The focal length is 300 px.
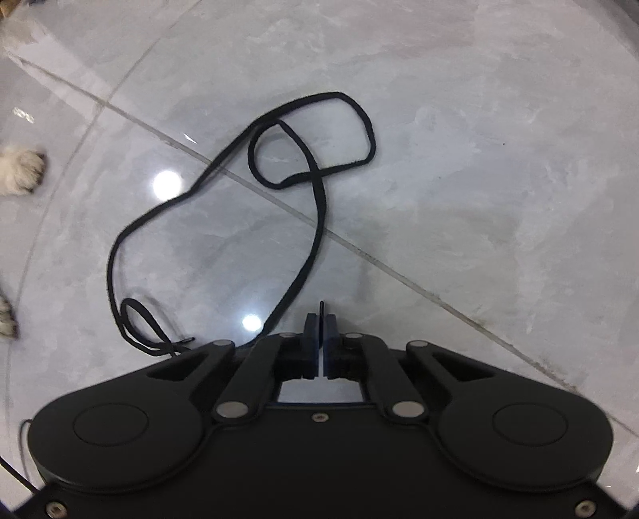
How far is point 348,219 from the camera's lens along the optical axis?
0.596ft

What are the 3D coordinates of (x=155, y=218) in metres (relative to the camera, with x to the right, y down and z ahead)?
(-0.119, -0.026, 0.188)

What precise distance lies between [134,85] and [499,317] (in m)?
0.355

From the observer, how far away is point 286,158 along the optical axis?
0.609 ft

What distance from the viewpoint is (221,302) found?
18.0 centimetres

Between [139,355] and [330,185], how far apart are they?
0.182 metres

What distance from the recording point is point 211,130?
0.192 metres

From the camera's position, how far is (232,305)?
179 mm

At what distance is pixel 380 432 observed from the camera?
0.156 ft

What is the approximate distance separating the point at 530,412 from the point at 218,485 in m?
0.060

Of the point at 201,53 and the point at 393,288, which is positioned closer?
the point at 393,288

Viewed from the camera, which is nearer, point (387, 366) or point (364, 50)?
point (387, 366)

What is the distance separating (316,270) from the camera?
0.177 m

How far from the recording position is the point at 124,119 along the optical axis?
0.199 metres

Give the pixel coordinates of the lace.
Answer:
[315,175]

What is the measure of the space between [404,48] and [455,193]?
0.128 m

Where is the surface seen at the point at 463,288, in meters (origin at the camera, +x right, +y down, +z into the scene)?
(0.089, 0.022, 0.174)
